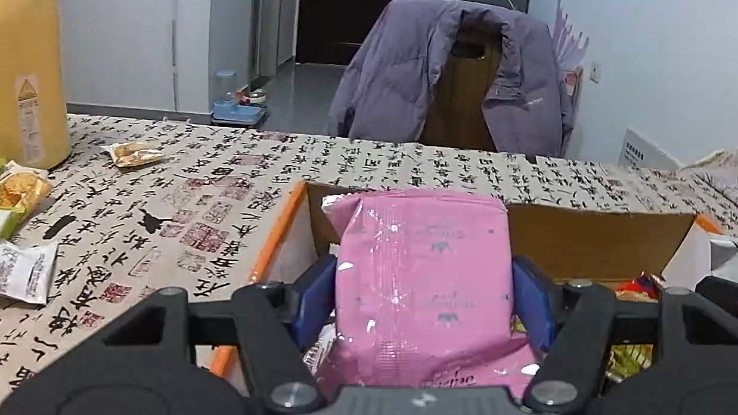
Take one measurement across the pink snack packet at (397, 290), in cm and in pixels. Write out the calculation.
True size: about 5.6 cm
Endpoints: (335, 290), (512, 292)
Size in the image = sqrt((512 - 335)^2 + (292 - 290)^2) = 177 px
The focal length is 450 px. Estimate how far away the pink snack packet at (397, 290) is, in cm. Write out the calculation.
Distance from the camera = focal length * true size / size in the image = 450 * 5.6 / 177 = 14.2 cm
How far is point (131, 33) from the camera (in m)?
2.273
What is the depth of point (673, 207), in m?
0.514
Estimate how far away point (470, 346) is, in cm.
12.2
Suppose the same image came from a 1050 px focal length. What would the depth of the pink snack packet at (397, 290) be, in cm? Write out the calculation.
Distance from the camera = focal length * true size / size in the image = 1050 * 5.6 / 177 = 33.2 cm
